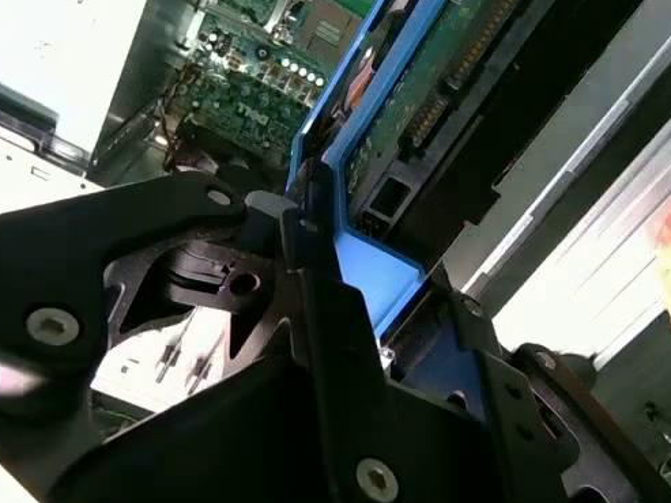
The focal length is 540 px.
Of the surface at x=368, y=44 and the surface at x=395, y=441, the lower depth value goes to the surface at x=395, y=441.
Of the pair the surface at x=583, y=199 and the surface at x=85, y=494, the one farther out is the surface at x=583, y=199.
The surface at x=418, y=487 is at a depth of 6.9 centimetres.
A string stretched from the surface at x=434, y=466 to the surface at x=151, y=239 would measure 5.8 centimetres.
Along the camera's viewing axis, the surface at x=434, y=466 is 7.9 centimetres out.
The z-distance from the camera to the surface at x=151, y=239 is 9.0 centimetres.
Going straight from the surface at x=85, y=494 to the surface at x=583, y=199 covers 29.9 centimetres.
